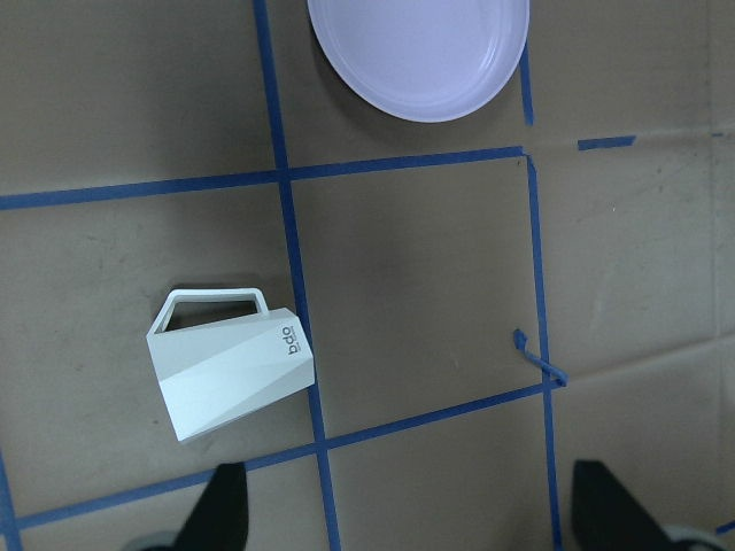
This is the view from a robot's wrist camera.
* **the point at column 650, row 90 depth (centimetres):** 54.5
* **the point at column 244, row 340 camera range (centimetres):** 38.3
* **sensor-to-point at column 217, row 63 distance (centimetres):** 41.1
